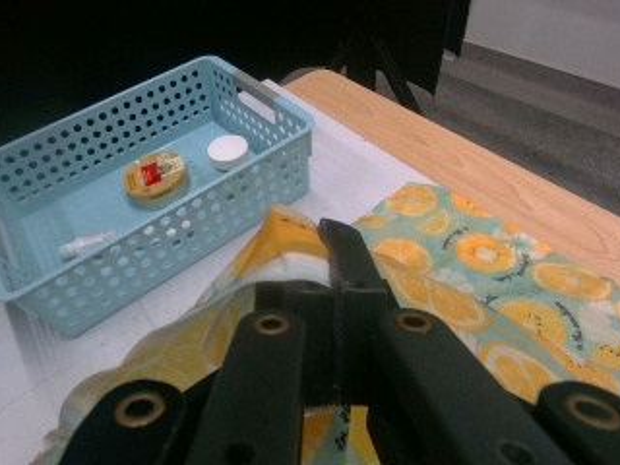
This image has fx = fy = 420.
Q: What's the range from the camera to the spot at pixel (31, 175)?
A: 17.1 in
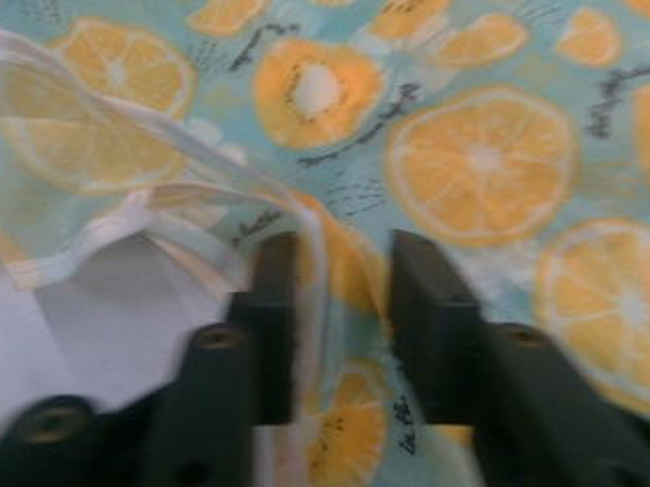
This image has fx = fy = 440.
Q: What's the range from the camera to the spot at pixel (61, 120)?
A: 4.9 in
